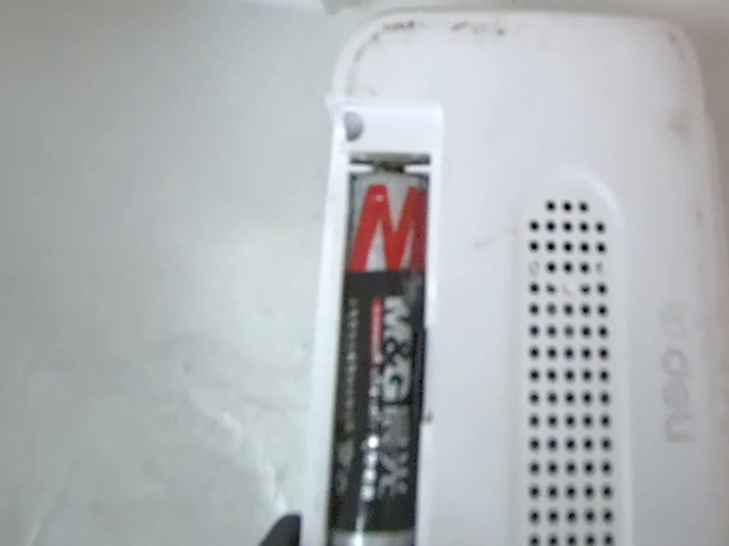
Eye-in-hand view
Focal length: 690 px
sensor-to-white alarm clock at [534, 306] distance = 8.8 cm.
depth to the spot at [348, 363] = 9.1 cm.
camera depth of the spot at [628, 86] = 8.9 cm.
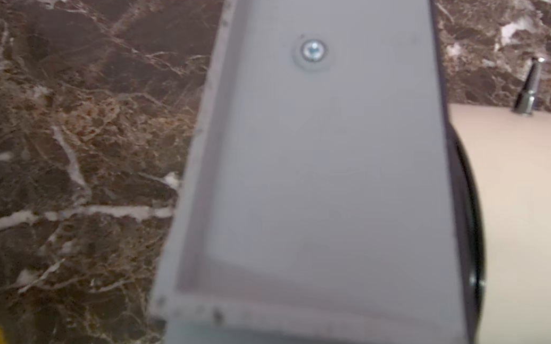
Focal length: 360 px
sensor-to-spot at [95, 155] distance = 17.9 cm.
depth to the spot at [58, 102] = 18.4 cm.
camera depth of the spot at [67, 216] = 17.4 cm.
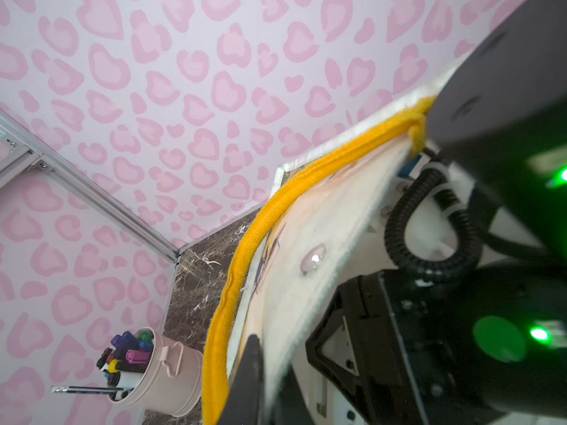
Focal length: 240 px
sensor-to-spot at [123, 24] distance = 38.8 cm.
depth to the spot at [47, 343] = 38.5 cm.
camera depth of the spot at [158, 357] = 32.5 cm.
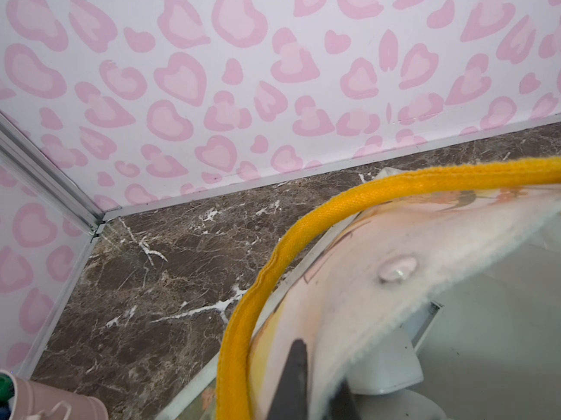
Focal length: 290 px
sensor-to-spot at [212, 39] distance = 39.5 cm.
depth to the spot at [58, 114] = 48.4 cm.
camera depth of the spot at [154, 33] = 39.2 cm.
